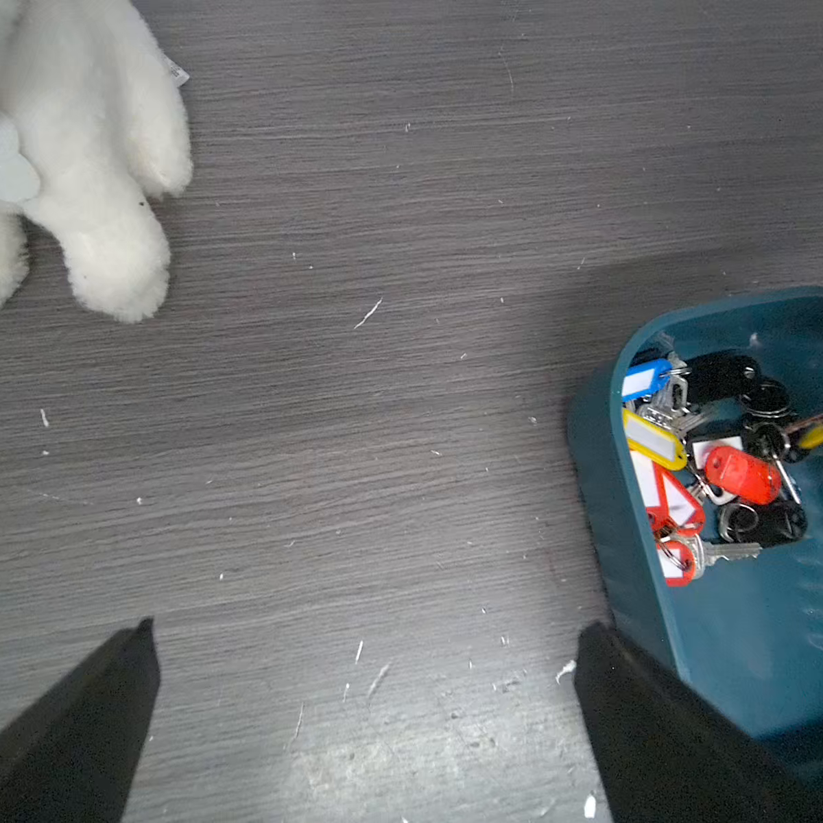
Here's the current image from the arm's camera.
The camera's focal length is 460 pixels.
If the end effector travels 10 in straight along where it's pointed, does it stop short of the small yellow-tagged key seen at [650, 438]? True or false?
false
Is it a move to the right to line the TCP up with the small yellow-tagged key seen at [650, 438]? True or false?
true
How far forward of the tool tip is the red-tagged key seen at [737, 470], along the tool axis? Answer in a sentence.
That'd be 5.9 in.
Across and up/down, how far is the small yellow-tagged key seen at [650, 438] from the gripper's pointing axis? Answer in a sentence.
Shift 6.5 in to the right and 1.8 in down.
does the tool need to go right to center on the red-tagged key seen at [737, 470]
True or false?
true
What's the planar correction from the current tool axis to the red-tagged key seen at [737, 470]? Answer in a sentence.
In the gripper frame, pointing the fingers straight at the red-tagged key seen at [737, 470] calls for a shift of 8.4 in to the right and 2.4 in down.
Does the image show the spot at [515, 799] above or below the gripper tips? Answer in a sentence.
In the image, the spot at [515, 799] is below the gripper tips.
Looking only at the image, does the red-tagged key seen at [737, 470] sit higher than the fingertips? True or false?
True.
